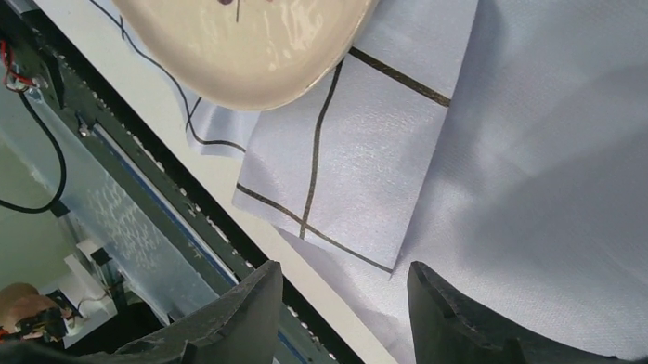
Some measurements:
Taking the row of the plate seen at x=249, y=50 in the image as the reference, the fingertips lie below it.
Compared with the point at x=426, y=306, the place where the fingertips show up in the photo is higher.
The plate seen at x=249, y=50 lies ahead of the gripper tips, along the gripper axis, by 8 cm.
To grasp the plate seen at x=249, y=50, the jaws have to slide left.
